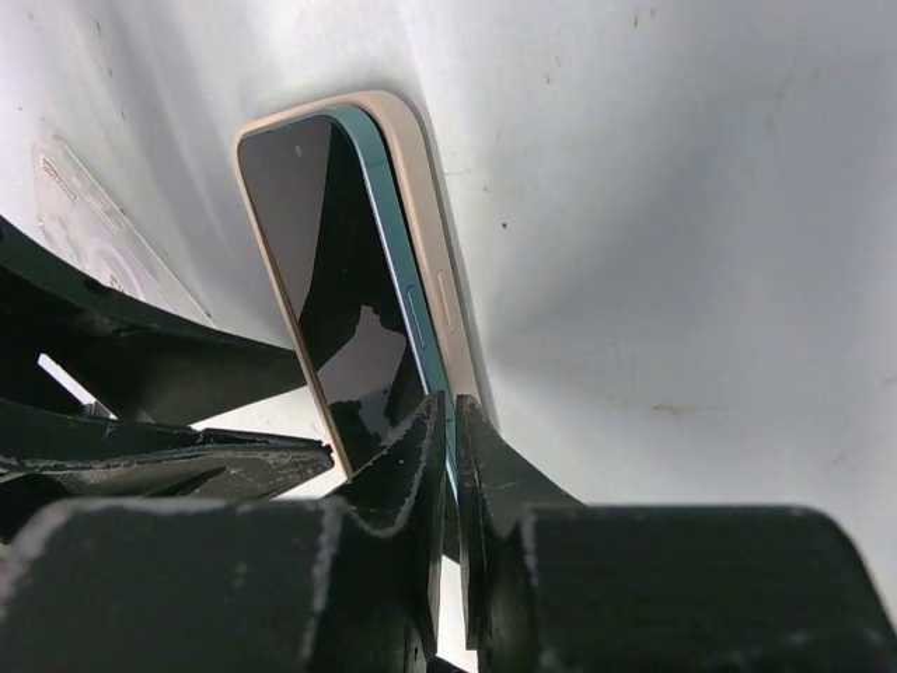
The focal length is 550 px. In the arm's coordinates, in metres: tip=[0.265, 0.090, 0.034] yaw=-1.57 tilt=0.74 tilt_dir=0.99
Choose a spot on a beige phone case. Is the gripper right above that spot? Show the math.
Beige phone case: pixel (400, 126)
Going straight down, the gripper lands at: (491, 370)
Error right in the image ≈ -0.021 m
Error up in the image ≈ 0.068 m
Image right, in the arm's axes = (cos(yaw), sin(yaw)) = (cos(-1.57), sin(-1.57)) = (0.001, -1.000)
Image up, in the arm's axes = (-sin(yaw), cos(yaw)) = (1.000, 0.001)
Move = error right × image right + error up × image up = -0.021 × (0.001, -1.000) + 0.068 × (1.000, 0.001) = (0.068, 0.021) m
Goal = tip + move = (0.265, 0.090) + (0.068, 0.021) = (0.333, 0.111) m
Length of the move = √(0.068² + 0.021²) = 0.071 m
Lined up (within 0.02 m)? 0.071 ≥ 0.02, so no
